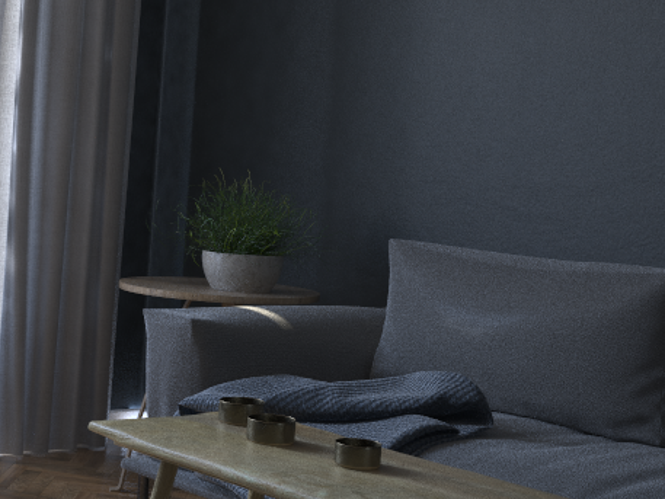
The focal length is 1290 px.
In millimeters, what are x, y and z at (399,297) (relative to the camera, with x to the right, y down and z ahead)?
(168, 120, 3346)

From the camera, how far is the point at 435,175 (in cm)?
374

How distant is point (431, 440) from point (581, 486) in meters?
0.36

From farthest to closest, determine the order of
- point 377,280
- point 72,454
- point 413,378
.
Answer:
point 72,454 → point 377,280 → point 413,378

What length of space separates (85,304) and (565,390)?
5.95 ft

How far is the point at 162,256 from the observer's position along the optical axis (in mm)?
4616

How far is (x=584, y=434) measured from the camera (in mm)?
3010

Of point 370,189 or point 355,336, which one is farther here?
point 370,189

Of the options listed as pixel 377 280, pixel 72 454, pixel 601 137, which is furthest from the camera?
pixel 72 454

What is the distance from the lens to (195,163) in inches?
177

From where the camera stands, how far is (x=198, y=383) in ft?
10.2

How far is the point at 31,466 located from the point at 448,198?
1525 mm

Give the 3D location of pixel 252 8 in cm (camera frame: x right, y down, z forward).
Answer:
(-27, -81, 430)

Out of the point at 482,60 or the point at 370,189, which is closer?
the point at 482,60

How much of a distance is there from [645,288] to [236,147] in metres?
1.80

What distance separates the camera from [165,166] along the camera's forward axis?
461 centimetres

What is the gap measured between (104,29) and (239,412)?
2.43 m

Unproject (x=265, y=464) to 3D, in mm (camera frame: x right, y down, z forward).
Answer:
(-91, 286, 1746)

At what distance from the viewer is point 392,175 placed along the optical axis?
12.7ft

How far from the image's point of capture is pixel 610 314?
9.61ft

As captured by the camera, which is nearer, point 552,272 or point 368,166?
point 552,272

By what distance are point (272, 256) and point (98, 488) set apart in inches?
33.8

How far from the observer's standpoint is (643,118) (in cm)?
329
